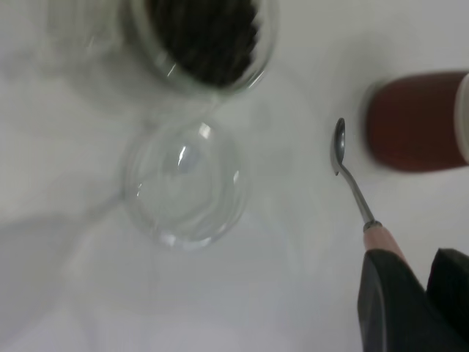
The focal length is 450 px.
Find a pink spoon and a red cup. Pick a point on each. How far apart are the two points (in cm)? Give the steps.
Pink spoon: at (351, 178), depth ≈ 43.3 cm
Red cup: at (414, 121), depth ≈ 39.5 cm
Offset in the image plane ≈ 6.7 cm
Depth offset = 43.3 - 39.5 = 3.8 cm
Distance = √(offset in the image plane² + depth offset²) = √(6.7² + 3.8²) = 7.7 cm
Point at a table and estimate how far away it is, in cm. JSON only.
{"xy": [293, 294], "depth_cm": 38.0}
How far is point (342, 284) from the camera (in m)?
0.421
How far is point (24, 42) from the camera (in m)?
0.250
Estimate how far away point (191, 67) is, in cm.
22.5
